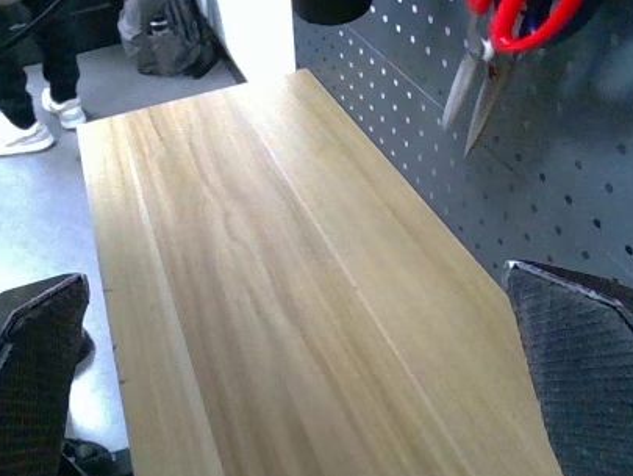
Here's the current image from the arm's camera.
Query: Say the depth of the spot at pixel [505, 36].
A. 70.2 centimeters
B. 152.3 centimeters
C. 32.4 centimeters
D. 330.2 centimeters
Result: C
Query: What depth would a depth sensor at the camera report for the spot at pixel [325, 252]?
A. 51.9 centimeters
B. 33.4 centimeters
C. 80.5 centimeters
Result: A
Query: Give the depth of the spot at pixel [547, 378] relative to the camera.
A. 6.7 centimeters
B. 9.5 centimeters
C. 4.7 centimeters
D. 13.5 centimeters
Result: B
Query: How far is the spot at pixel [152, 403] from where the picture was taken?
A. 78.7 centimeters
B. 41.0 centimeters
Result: B
